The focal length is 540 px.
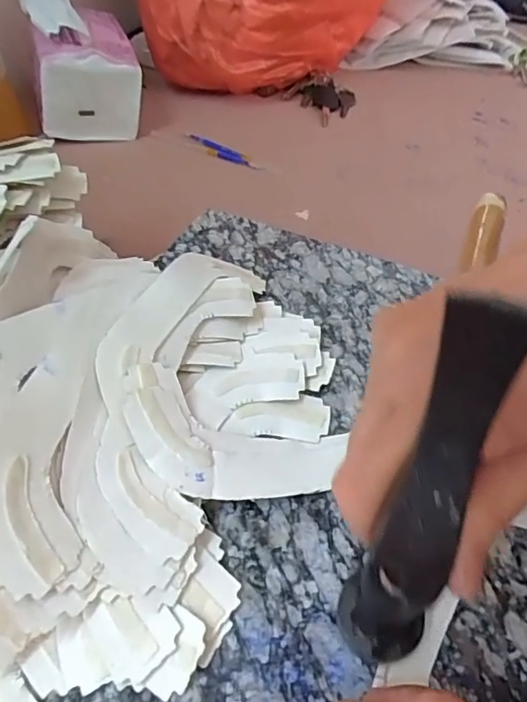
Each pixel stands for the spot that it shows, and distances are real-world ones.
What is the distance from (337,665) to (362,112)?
596mm

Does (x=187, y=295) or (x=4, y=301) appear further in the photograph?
(x=187, y=295)

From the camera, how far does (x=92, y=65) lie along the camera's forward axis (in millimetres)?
495

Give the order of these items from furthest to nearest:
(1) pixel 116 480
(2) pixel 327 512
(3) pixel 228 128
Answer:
(3) pixel 228 128
(2) pixel 327 512
(1) pixel 116 480

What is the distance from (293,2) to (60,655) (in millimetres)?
592

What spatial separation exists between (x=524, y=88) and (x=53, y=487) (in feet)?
2.585

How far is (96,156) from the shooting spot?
555 millimetres

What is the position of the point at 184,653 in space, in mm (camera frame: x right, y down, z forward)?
(-30, 117, 211)

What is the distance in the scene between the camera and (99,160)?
0.557 m

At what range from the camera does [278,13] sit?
1.784 feet

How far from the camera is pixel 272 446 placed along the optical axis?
0.276 meters

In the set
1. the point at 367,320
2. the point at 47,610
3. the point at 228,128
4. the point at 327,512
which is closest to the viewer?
the point at 47,610

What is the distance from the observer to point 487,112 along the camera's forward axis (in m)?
0.652

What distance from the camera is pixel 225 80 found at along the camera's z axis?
0.604 metres

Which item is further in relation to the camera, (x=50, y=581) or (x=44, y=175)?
(x=44, y=175)

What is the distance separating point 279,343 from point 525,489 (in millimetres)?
169

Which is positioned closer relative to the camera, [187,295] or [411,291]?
[187,295]

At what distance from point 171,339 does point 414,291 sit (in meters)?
0.182

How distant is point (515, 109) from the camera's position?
665mm

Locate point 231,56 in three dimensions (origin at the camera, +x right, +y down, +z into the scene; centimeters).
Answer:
(-3.4, -31.1, 56.3)

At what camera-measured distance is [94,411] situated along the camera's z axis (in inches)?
9.60

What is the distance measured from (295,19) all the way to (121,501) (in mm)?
546

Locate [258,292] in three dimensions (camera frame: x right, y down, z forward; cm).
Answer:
(-0.3, -3.8, 35.3)
